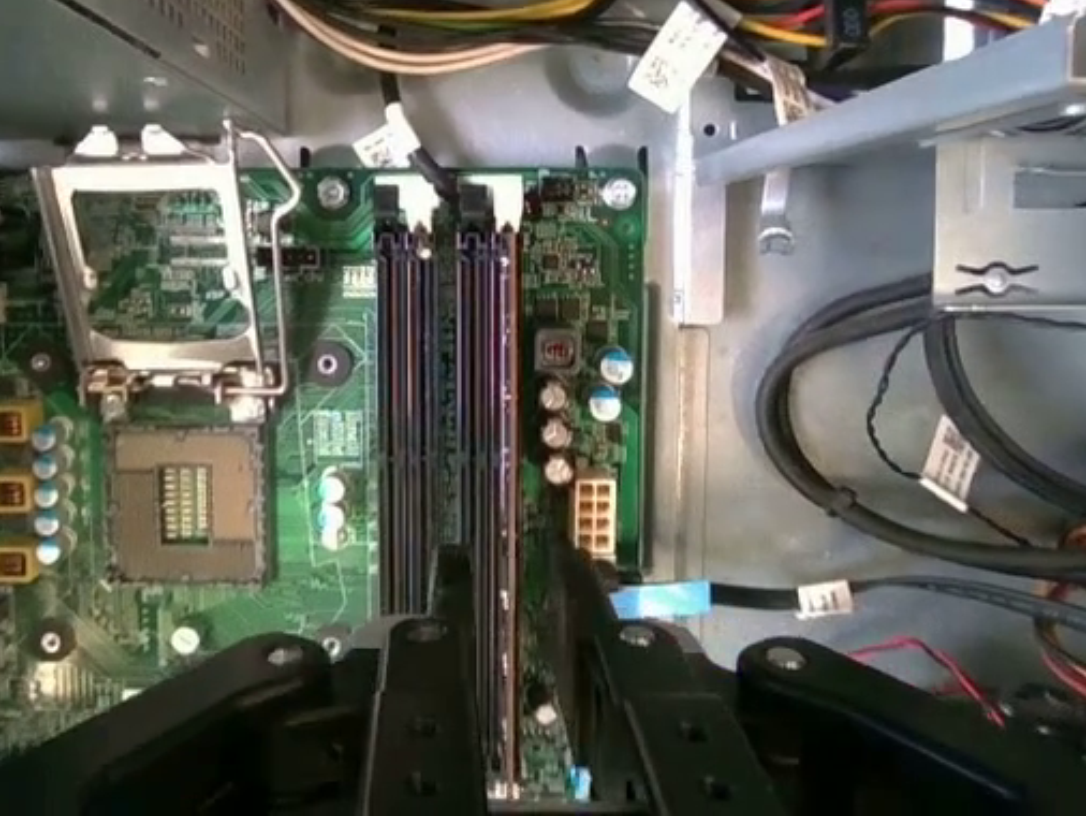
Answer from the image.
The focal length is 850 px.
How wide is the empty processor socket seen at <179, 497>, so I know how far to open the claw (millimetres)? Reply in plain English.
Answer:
Maybe 39 mm.
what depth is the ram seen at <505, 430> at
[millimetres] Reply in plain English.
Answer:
Roughly 207 mm from the viewpoint.
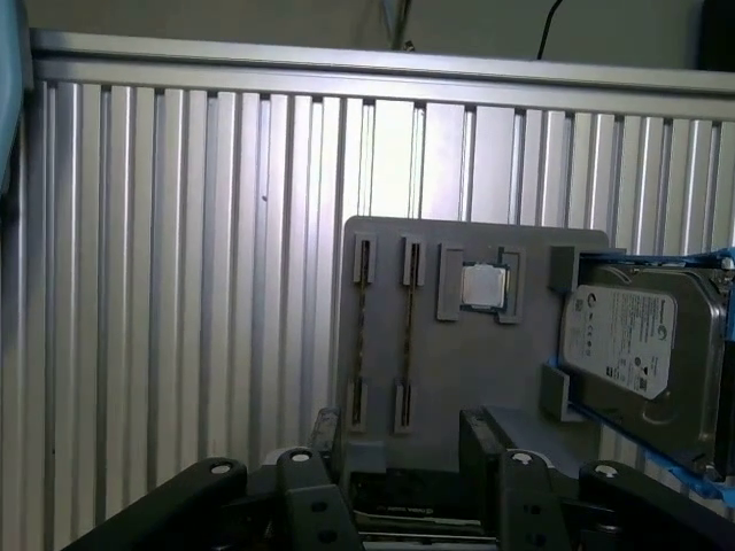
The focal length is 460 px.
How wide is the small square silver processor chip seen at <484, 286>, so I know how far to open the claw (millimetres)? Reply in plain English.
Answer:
Maybe 32 mm.
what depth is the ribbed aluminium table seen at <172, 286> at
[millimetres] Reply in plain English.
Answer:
Roughly 348 mm from the viewpoint.
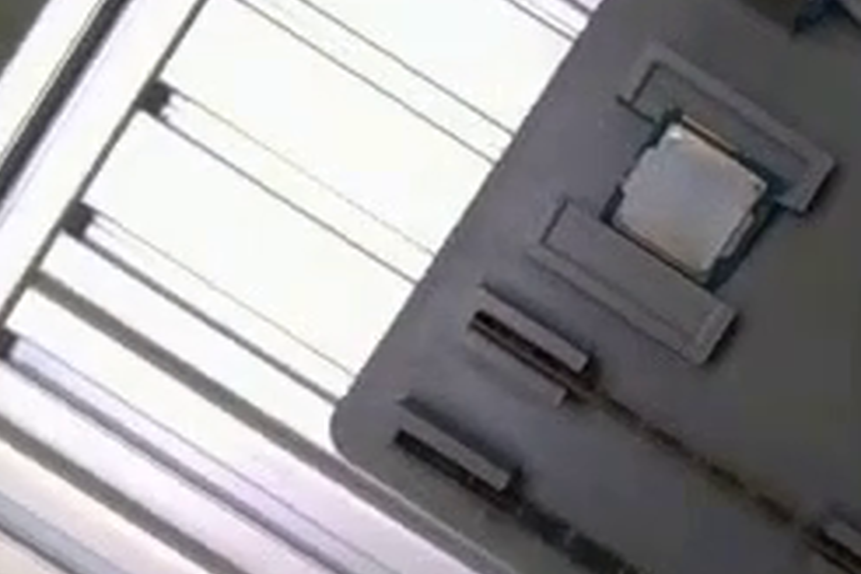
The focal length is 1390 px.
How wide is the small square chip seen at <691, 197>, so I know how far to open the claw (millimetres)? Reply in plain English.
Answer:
Maybe 34 mm.
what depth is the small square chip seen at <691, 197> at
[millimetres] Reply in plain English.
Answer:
Roughly 361 mm from the viewpoint.
